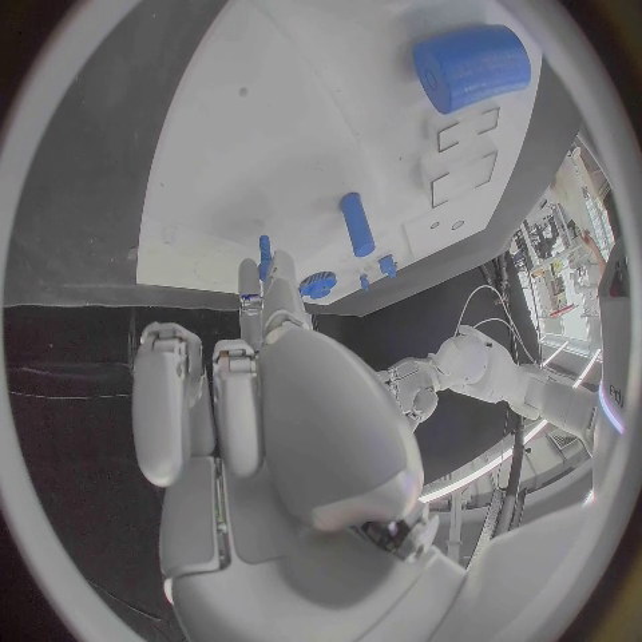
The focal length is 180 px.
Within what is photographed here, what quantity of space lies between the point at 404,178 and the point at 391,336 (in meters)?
0.745

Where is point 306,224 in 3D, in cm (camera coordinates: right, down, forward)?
(-0.7, -6.7, 14.9)

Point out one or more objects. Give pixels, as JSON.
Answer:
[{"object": "blue peg", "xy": [262, 253]}]

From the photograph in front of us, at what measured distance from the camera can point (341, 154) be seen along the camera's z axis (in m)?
0.096

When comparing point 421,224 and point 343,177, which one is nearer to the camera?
point 343,177

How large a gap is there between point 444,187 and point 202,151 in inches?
6.99

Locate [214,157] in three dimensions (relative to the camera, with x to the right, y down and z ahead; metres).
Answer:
(-0.054, -0.071, 0.073)

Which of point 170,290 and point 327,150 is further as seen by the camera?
point 170,290

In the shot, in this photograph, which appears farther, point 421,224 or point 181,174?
point 421,224

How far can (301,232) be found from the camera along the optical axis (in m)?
0.158

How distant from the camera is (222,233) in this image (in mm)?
129

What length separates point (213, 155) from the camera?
0.072 m

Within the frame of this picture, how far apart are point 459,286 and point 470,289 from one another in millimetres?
55

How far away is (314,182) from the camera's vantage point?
11.2cm

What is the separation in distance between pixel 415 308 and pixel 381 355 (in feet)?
0.777

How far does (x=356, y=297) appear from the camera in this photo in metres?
0.486

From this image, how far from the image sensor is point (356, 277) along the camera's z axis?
1.090 ft

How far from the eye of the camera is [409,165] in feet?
0.381
